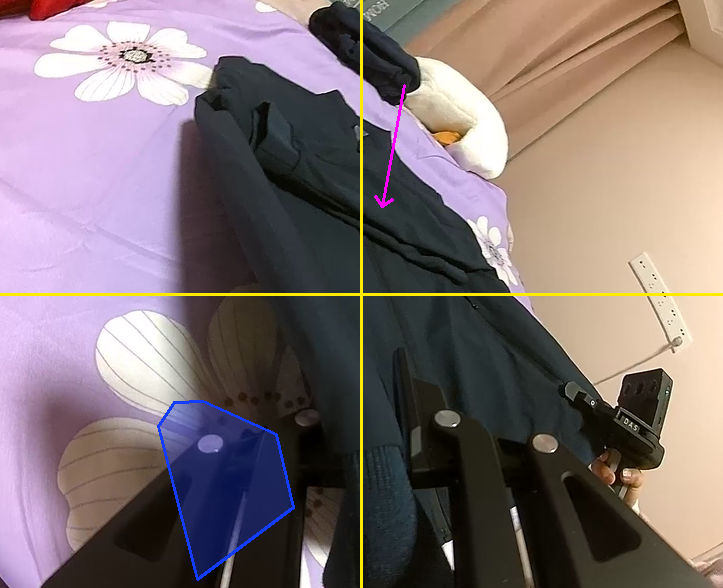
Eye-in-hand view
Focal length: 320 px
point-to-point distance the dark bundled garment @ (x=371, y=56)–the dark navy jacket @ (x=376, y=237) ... 50.0 cm
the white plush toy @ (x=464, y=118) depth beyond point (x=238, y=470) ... 72.6 cm
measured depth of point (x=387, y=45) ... 57.2 cm
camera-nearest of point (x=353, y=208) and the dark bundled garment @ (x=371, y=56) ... point (x=353, y=208)
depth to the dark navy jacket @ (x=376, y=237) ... 37.8 cm
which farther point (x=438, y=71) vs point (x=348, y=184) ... point (x=438, y=71)
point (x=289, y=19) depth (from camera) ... 47.9 cm
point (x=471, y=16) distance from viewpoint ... 92.6 cm
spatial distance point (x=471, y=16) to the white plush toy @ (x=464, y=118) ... 71.2 cm
